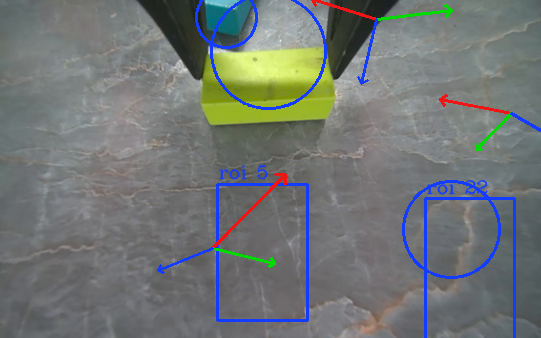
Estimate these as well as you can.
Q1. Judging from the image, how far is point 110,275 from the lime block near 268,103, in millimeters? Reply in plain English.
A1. A string stretched from point 110,275 to the lime block near 268,103 would measure 96 millimeters.

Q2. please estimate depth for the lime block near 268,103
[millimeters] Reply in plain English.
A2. In this image, the depth of the lime block near 268,103 is roughly 85 millimeters.

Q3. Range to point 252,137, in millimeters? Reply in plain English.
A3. Point 252,137 lies at roughly 96 millimeters from the camera.

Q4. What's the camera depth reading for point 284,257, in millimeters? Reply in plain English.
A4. From where the picture was taken, point 284,257 is about 80 millimeters away.

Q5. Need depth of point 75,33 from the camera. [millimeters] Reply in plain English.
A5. In camera coordinates, point 75,33 has a depth of 118 millimeters.

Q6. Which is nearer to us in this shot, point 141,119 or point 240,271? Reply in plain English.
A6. Measured from the camera, the closer of point 141,119 and point 240,271 is point 240,271.

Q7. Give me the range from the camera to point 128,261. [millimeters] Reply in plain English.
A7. Measured from the camera, point 128,261 is 80 millimeters away.

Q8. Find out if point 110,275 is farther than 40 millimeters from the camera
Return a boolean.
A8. true

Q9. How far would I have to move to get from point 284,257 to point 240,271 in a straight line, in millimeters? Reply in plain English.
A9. The direct distance between point 284,257 and point 240,271 works out to 19 millimeters.

